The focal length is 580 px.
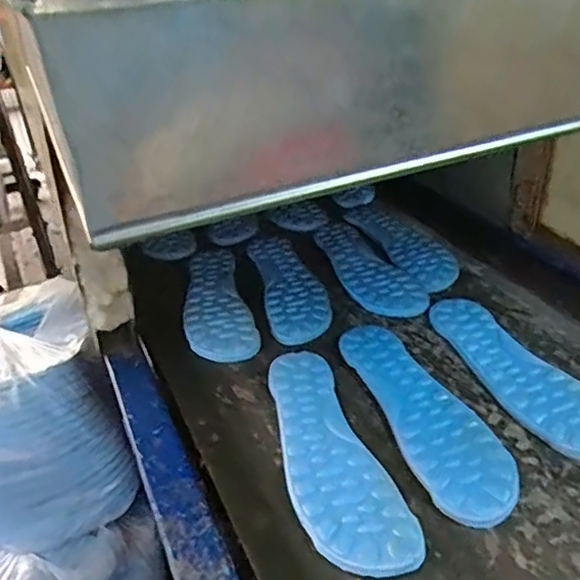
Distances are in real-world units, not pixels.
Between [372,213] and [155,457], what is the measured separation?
517 millimetres

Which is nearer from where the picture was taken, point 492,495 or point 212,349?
point 492,495

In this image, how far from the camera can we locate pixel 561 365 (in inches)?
23.58

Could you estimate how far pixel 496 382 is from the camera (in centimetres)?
56.9

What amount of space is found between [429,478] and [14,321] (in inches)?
25.06

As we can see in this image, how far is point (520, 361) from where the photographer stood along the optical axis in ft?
1.922

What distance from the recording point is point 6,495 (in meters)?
0.753

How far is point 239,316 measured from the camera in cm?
68.5

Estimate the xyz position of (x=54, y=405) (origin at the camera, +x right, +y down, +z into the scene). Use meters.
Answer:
(-0.298, 0.147, 0.737)

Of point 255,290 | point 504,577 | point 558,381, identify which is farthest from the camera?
point 255,290

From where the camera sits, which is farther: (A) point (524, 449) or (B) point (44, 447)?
(B) point (44, 447)

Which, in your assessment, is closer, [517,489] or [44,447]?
[517,489]

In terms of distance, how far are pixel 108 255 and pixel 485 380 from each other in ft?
1.288

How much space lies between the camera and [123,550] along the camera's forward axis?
2.626ft

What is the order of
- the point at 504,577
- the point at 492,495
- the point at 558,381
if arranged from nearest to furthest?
1. the point at 504,577
2. the point at 492,495
3. the point at 558,381

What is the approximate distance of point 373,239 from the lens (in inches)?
32.15

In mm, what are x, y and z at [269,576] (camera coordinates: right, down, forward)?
(-15, 206, 418)

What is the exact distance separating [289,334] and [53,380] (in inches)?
12.49

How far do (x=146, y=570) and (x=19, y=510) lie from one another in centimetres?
20.6

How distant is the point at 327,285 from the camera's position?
0.730 m

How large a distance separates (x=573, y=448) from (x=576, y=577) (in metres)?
0.118

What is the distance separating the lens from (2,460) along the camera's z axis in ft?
2.426

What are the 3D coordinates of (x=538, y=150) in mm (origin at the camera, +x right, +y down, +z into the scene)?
(327, -184, 766)
